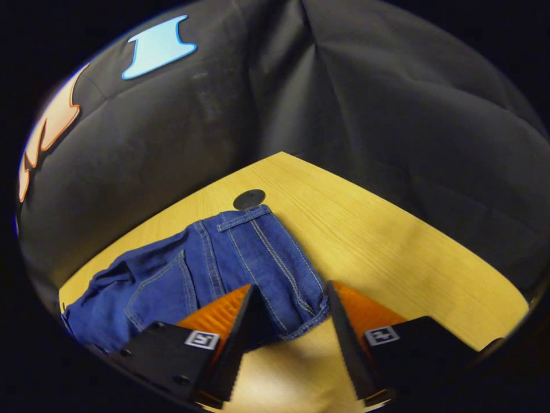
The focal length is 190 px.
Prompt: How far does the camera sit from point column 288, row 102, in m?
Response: 0.383 metres, roughly.

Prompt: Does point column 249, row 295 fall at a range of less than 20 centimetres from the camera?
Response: yes

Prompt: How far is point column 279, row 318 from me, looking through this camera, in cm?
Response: That's 11.8 centimetres.

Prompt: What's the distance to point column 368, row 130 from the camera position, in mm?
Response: Around 487 millimetres.

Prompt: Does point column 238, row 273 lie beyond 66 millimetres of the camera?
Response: yes

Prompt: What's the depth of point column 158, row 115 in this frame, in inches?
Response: Looks like 10.1 inches.

